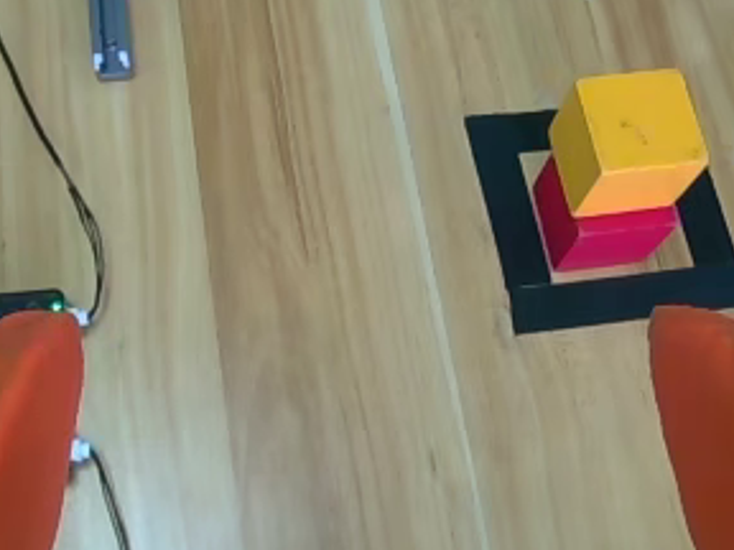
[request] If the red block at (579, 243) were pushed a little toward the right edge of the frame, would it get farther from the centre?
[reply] yes
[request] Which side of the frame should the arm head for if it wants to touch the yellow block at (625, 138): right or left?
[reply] right
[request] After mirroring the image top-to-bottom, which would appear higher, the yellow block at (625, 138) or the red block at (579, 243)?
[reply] the red block
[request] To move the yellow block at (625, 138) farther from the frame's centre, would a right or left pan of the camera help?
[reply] left
